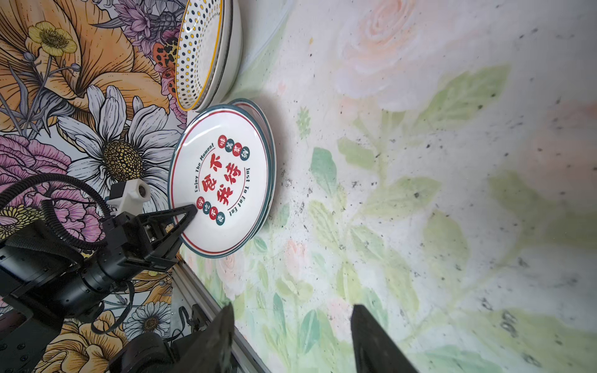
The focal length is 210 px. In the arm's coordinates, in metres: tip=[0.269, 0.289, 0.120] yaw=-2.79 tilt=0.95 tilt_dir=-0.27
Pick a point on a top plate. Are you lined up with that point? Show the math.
Top plate: at (220, 158)
Going straight down, the gripper lands at: (392, 267)
Error right in the image: about -0.238 m
Error up in the image: about 0.112 m
Image right, in the arm's axes = (cos(yaw), sin(yaw)) = (cos(-2.79), sin(-2.79)) = (-0.939, -0.344)
Image up, in the arm's axes = (-sin(yaw), cos(yaw)) = (0.344, -0.939)
Move = error right * image right + error up * image up = -0.238 * (-0.939, -0.344) + 0.112 * (0.344, -0.939) = (0.262, -0.023) m
Goal = tip + move = (0.269, 0.289) + (0.262, -0.023) = (0.531, 0.266) m
Distance to move = sqrt(0.262^2 + (-0.023)^2) = 0.263 m
Lined up (within 0.02 m)? 0.263 >= 0.02, so no
